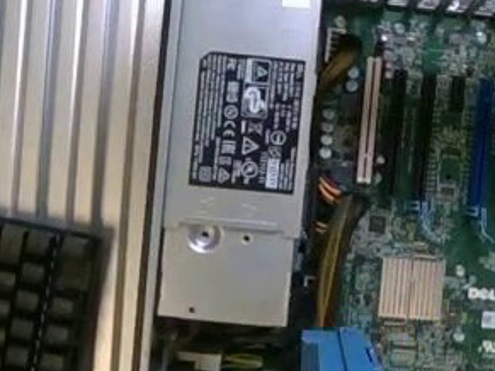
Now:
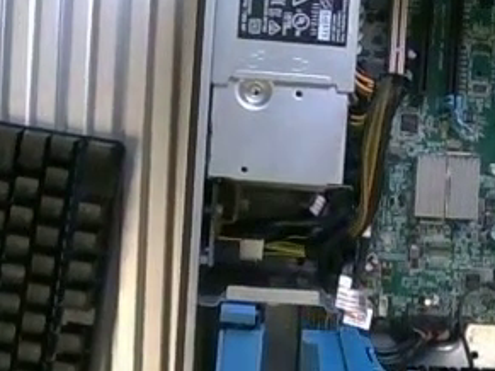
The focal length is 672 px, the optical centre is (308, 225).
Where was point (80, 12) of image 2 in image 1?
[62, 108]
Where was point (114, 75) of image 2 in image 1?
[93, 169]
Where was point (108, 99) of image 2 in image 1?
[87, 192]
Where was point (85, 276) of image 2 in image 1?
[58, 368]
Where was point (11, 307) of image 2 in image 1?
out of view
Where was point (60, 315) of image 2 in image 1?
out of view
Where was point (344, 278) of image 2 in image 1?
out of view
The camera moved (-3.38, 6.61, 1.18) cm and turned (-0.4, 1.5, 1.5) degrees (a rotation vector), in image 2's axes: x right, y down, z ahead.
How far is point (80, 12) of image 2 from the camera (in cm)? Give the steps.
In image 1: (62, 108)
Lens distortion: small
Without the rotation = (62, 108) rotated by (0.4, -1.5, -1.5) degrees = (38, 109)
Parallax in y = 109 - 12 = 97 px
Pixels from centre = 109 - 225 = -116 px
Depth = (focal length * move down - pixels from centre * move ahead) / parallax = (672 * 6.61 - (-116) * 1.18) / 97 = (4441.92 - (-136.88)) / 97 = 4578.8 / 97 = 47.2 cm
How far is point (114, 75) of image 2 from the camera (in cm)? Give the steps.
In image 1: (93, 169)
Lens distortion: small
Without the rotation = (93, 169) rotated by (0.4, -1.5, -1.5) degrees = (72, 170)
Parallax in y = 170 - 75 = 95 px
Pixels from centre = 170 - 225 = -55 px
Depth = (focal length * move down - pixels from centre * move ahead) / parallax = (672 * 6.61 - (-55) * 1.18) / 95 = (4441.92 - (-64.9)) / 95 = 4506.82 / 95 = 47.4 cm
